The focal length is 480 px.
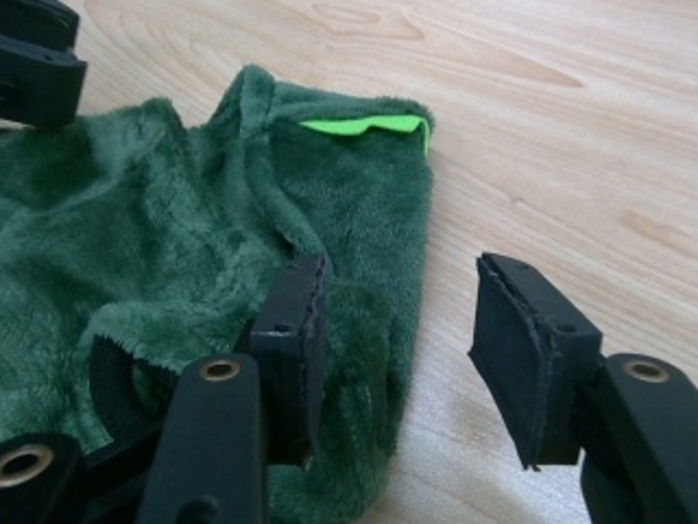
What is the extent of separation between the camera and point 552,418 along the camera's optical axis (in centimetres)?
7.3

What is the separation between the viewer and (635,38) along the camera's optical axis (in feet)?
0.64

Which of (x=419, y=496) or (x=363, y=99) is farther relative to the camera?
(x=363, y=99)

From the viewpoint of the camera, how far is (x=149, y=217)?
0.16m

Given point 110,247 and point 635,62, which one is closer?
point 110,247

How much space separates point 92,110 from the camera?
219 mm

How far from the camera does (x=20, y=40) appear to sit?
157 mm

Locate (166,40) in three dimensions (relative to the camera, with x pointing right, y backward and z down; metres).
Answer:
(-0.090, -0.237, -0.110)

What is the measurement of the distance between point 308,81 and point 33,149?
4.28 inches

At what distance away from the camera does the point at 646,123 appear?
0.567 ft

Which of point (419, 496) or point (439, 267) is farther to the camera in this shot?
point (439, 267)

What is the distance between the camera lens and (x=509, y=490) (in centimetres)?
12.3

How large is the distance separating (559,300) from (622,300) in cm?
8.1

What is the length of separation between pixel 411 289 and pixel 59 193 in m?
0.12

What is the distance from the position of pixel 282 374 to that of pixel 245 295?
1.78 inches

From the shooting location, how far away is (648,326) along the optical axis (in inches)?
5.42

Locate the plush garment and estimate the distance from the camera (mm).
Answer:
(116, 263), 151 mm

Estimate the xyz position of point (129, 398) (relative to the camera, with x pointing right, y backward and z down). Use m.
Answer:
(-0.054, -0.118, 0.034)
